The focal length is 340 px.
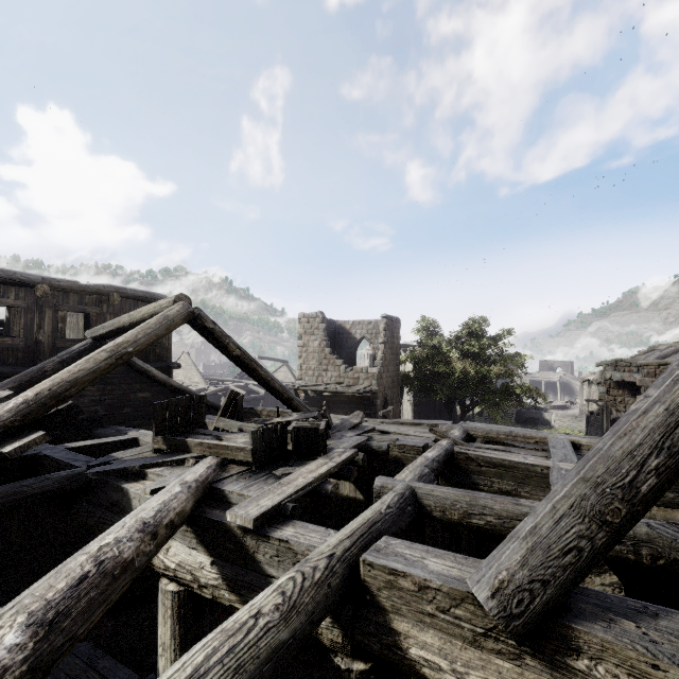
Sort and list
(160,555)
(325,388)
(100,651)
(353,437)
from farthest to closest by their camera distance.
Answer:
(325,388) > (100,651) > (353,437) > (160,555)

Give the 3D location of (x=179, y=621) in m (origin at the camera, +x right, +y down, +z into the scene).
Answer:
(-1.85, 3.26, 3.93)

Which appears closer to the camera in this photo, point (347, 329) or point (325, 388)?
point (325, 388)

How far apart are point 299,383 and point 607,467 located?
21.2m

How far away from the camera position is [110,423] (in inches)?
395

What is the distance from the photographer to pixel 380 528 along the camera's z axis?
357 centimetres

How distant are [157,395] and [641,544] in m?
12.1

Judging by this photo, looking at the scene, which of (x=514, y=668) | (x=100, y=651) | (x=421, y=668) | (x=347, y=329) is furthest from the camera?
(x=347, y=329)

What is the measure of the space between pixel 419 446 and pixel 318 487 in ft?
9.63

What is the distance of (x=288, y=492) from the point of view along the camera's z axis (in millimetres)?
4004

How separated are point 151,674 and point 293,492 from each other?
8.11 m

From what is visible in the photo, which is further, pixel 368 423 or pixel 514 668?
pixel 368 423

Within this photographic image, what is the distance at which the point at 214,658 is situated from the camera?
1.83m

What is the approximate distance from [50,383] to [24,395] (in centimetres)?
32

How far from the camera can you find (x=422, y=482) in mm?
4762

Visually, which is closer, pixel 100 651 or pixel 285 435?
pixel 285 435

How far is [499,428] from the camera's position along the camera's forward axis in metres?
8.30

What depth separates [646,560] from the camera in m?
3.21

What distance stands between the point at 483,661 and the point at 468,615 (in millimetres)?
276

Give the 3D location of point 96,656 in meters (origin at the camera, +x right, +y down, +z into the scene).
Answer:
(-5.68, 7.38, 7.91)

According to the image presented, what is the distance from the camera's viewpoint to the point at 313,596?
8.29 feet

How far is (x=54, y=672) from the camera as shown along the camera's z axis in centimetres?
757

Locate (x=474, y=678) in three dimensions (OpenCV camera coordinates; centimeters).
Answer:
(94, 236, 237)
